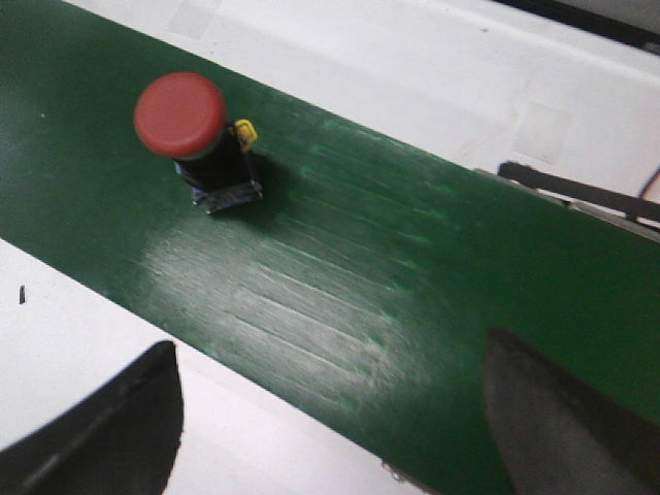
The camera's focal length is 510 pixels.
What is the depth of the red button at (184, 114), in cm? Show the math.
Real size: about 3.5 cm
Edge pixels: (134, 114), (225, 114)
Size in the image = 225 - 134 = 91 px
Depth = focal length * real size / size in the image = 510 * 3.5 / 91 = 19.6 cm
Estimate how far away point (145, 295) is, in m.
0.264
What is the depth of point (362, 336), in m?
0.247
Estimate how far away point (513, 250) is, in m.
0.252
